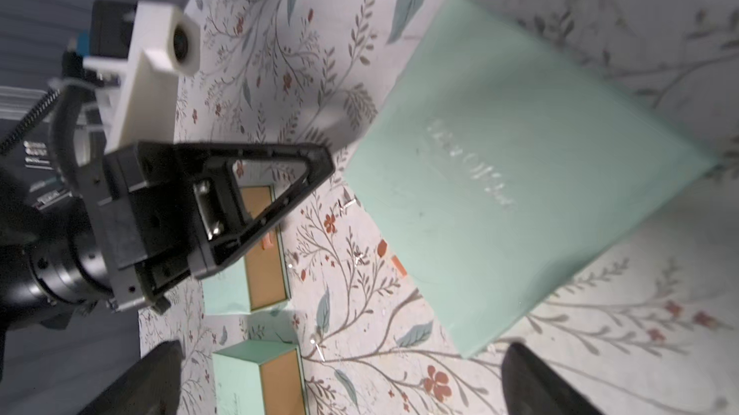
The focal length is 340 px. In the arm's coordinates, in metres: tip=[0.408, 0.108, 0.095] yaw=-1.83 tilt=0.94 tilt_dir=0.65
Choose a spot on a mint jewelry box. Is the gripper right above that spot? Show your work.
Mint jewelry box: pixel (527, 167)
Where the gripper would land: (434, 322)
Offset right in the picture ≈ 0.034 m
Offset up in the picture ≈ 0.052 m
Picture right, in the arm's axes = (cos(yaw), sin(yaw)) = (cos(-1.83), sin(-1.83)) = (-0.256, -0.967)
Picture up, in the arm's axes = (-sin(yaw), cos(yaw)) = (0.967, -0.256)
Move = offset right · picture right + offset up · picture up = 0.034 · (-0.256, -0.967) + 0.052 · (0.967, -0.256) = (0.042, -0.046) m
Target = tip + move = (0.408, 0.108) + (0.042, -0.046) = (0.450, 0.062) m
Length of the move = √(0.042² + (-0.046)²) = 0.062 m
Lined up (within 0.02 m)? 0.062 ≥ 0.02, so no
